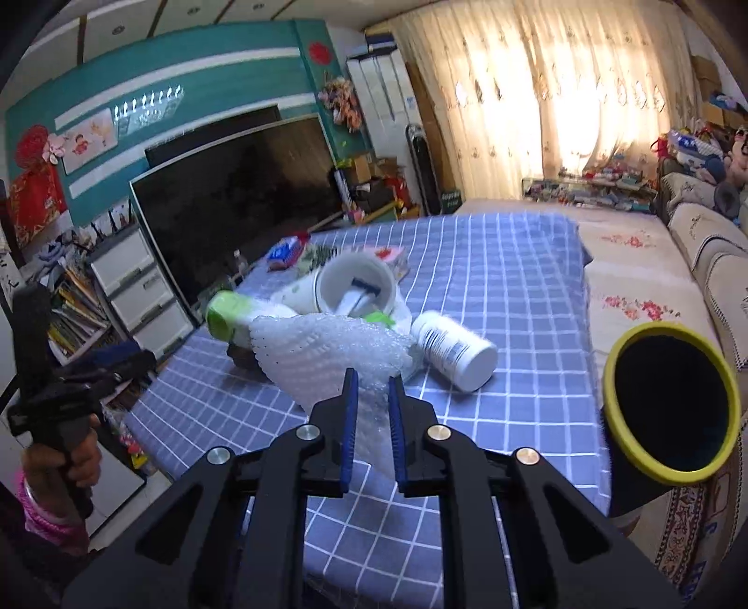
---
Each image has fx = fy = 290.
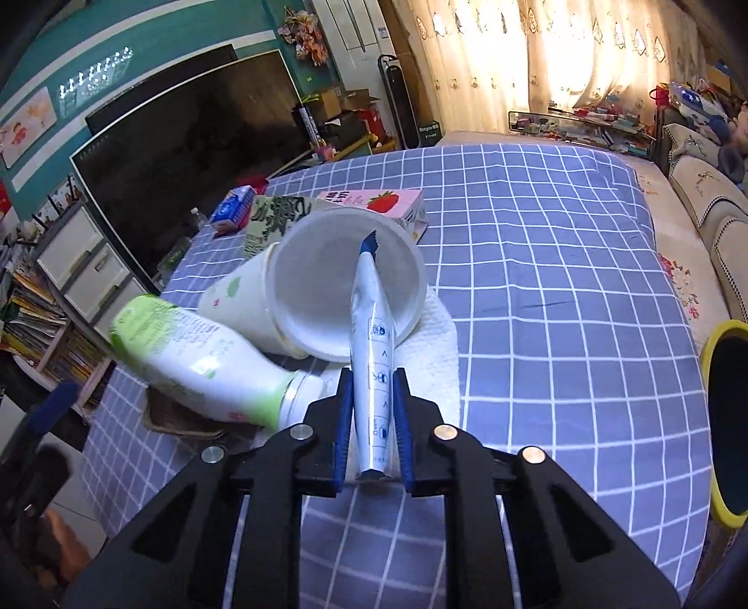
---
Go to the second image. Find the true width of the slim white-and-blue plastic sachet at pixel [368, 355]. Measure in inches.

0.7 in

